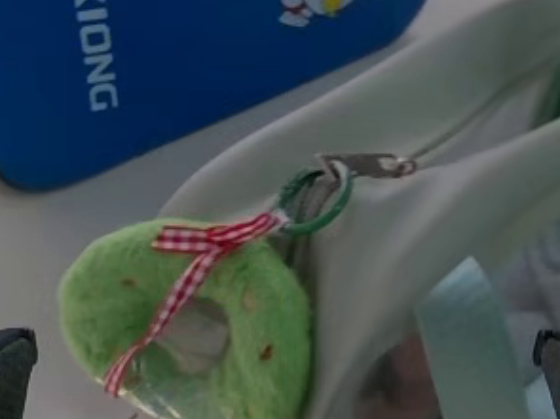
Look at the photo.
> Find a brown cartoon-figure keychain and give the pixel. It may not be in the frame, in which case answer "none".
none
